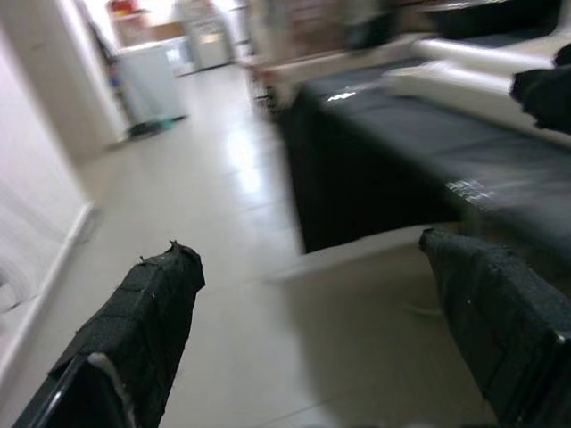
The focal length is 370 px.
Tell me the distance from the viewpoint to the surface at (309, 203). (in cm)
96.2 centimetres
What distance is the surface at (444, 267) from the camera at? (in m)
0.094 metres
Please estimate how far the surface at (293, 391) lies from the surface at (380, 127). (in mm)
719 millimetres
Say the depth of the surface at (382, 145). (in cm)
45.6 centimetres
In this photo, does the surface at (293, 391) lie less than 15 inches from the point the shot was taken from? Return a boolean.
false
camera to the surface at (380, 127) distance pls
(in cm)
49.0 centimetres
